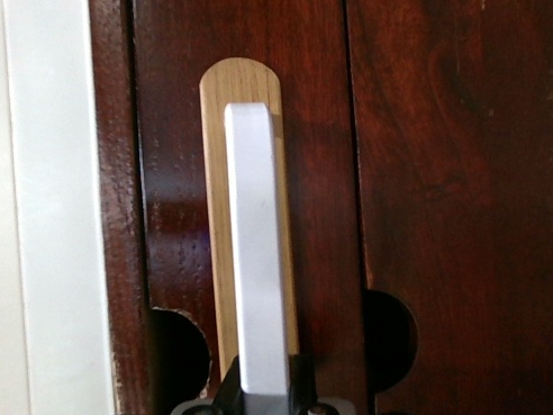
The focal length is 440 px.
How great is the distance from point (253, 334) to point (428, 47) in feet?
0.414

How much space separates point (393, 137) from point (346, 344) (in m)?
0.082

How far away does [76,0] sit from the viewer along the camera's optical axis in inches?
6.27

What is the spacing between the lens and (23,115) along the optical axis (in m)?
0.158

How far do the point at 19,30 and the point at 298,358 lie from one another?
5.90 inches

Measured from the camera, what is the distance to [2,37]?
15.8 centimetres

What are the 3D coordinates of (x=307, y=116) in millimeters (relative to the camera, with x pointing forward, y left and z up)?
(164, -12, 34)

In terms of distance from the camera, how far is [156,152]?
16.1cm

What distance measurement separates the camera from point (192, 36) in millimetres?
162

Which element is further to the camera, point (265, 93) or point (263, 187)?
point (265, 93)

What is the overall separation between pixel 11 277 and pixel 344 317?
0.396 feet

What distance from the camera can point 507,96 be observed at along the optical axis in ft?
0.560

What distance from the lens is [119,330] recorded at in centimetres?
16.0

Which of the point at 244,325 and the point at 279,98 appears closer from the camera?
the point at 244,325

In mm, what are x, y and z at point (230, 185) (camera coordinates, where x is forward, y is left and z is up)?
(135, 14, 7)

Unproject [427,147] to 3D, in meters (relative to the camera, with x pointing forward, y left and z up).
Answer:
(0.168, -0.059, 0.023)

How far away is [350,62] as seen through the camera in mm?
166

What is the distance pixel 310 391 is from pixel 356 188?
76mm

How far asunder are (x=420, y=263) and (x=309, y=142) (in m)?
0.064

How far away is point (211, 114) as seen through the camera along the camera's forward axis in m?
0.160

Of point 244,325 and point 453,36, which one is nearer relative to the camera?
point 244,325
